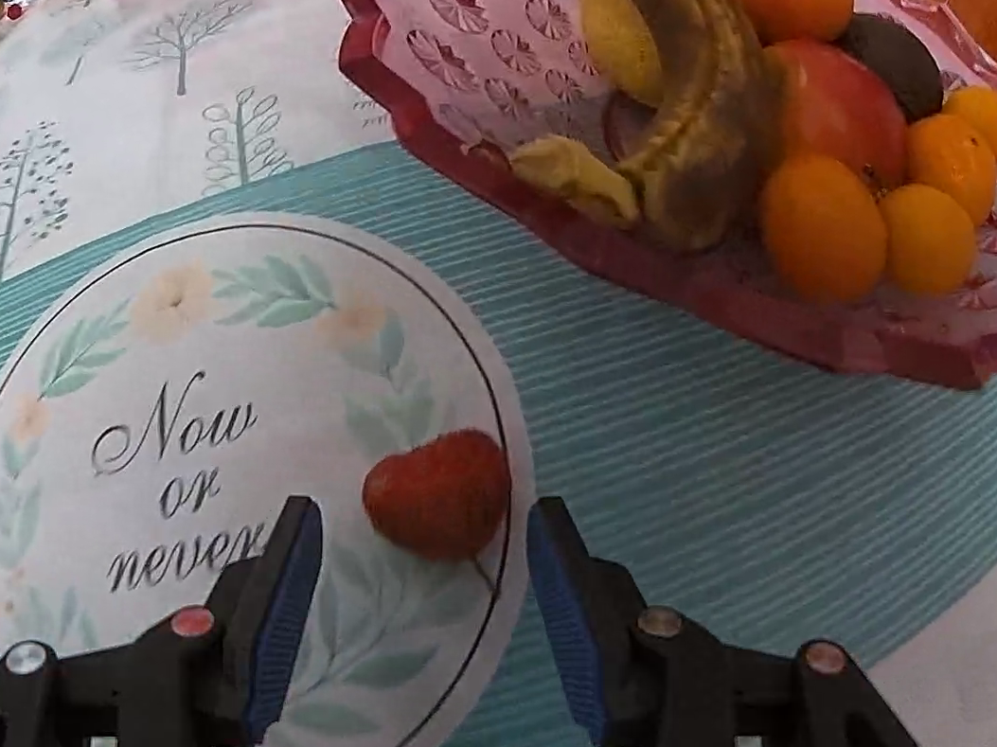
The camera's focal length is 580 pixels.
**As the camera sees it, on which side, left or right, is the red strawberry at (439,496) free to be touched without a sideways swipe also catching the red apple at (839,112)?**
left

**Suppose the red strawberry at (439,496) is dragged straight away from the red apple. Which way does it move in the camera's view, left or right?**
left

**Suppose a haze effect is added that grows stronger toward the top of the picture; which of the red apple or the red strawberry at (439,496) looks hazier?**
the red apple

**If each object's y is its pixel distance from the top edge of the image, which is nearer zero, the red strawberry at (439,496) or the red apple?**
the red apple

